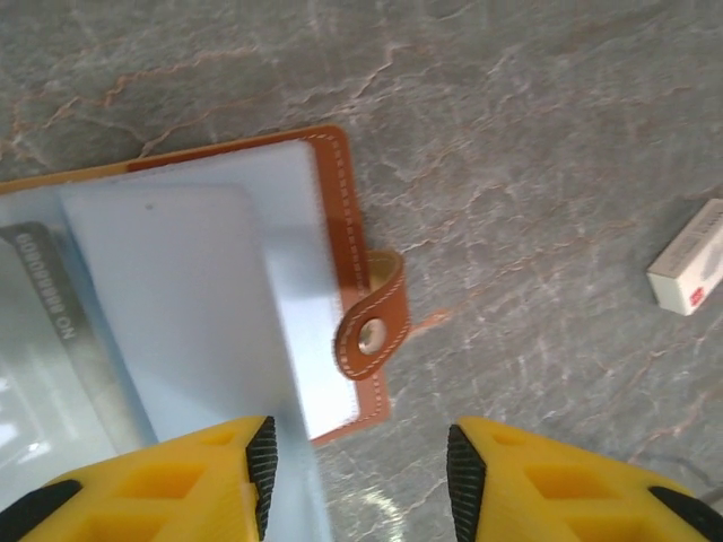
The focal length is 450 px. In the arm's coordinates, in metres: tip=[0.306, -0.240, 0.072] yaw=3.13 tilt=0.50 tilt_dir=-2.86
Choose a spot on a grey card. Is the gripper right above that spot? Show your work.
Grey card: pixel (48, 339)
Going straight down, the gripper lands at: (287, 342)
Offset right in the image ≈ -0.060 m
Offset up in the image ≈ 0.014 m
Image right, in the arm's axes = (cos(yaw), sin(yaw)) = (cos(3.13), sin(3.13)) = (-1.000, 0.012)
Image up, in the arm's axes = (-sin(yaw), cos(yaw)) = (-0.012, -1.000)
Move = offset right × image right + offset up × image up = -0.060 × (-1.000, 0.012) + 0.014 × (-0.012, -1.000) = (0.060, -0.015) m
Target = tip + move = (0.306, -0.240) + (0.060, -0.015) = (0.366, -0.255) m
Length of the move = √(0.060² + (-0.015)²) = 0.062 m
Lined up (within 0.02 m)? 0.062 ≥ 0.02, so no
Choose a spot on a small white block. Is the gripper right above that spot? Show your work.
Small white block: pixel (689, 271)
Going straight down, the gripper lands at: (287, 342)
Offset right in the image ≈ 0.201 m
Offset up in the image ≈ -0.008 m, after correcting for the viewing angle (in raw pixels, the point is above the landing spot)
Image right, in the arm's axes = (cos(yaw), sin(yaw)) = (cos(3.13), sin(3.13)) = (-1.000, 0.012)
Image up, in the arm's axes = (-sin(yaw), cos(yaw)) = (-0.012, -1.000)
Move = offset right × image right + offset up × image up = 0.201 × (-1.000, 0.012) + (-0.008) × (-0.012, -1.000) = (-0.201, 0.010) m
Target = tip + move = (0.306, -0.240) + (-0.201, 0.010) = (0.105, -0.230) m
Length of the move = √((-0.201)² + 0.010²) = 0.201 m
Lined up (within 0.02 m)? 0.201 ≥ 0.02, so no
